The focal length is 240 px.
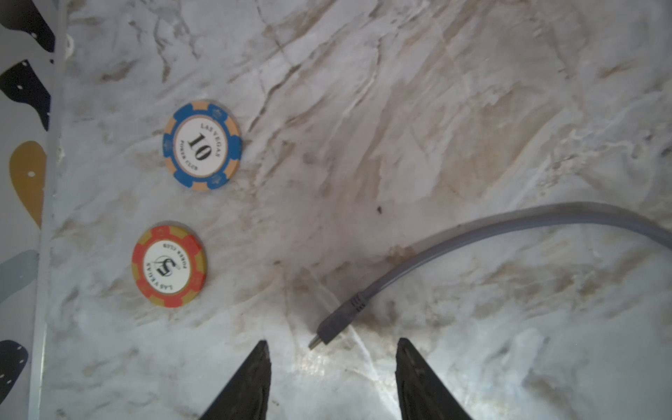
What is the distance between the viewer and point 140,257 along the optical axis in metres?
0.124

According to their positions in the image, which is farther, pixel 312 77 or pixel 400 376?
pixel 312 77

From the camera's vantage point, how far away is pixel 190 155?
0.119 meters

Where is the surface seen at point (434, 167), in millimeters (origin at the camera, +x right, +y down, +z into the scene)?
(48, -22, 109)

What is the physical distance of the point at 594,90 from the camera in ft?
0.331

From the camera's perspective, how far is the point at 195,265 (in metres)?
0.120

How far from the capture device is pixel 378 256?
113 mm

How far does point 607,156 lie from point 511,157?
39 millimetres

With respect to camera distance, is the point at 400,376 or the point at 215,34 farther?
the point at 215,34

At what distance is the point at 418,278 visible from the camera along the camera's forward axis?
0.112 meters

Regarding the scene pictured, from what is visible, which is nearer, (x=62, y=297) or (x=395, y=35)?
(x=395, y=35)

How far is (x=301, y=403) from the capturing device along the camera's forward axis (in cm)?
12.0

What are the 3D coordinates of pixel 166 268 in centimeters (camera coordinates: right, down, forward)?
(-8.6, 2.5, 12.3)

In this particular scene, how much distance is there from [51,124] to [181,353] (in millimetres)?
136

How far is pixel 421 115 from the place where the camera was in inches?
4.26

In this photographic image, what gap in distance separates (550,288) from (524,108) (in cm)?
7.6

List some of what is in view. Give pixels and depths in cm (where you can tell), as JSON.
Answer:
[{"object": "cable plug", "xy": [331, 327]}, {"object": "blue chip", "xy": [202, 145], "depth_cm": 11.8}, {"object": "red chip", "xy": [169, 266], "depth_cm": 12.3}, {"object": "grey cable", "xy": [527, 216]}]

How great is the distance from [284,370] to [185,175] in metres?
0.106
